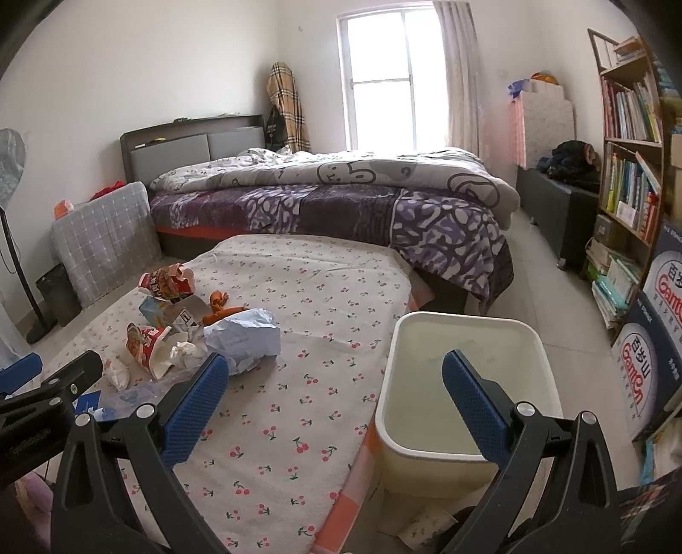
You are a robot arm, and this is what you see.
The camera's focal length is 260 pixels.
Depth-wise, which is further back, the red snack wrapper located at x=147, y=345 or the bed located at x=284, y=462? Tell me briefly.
the red snack wrapper
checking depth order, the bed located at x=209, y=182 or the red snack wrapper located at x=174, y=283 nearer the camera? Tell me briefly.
The red snack wrapper, it seems.
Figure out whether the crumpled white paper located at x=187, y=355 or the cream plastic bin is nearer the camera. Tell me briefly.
the cream plastic bin
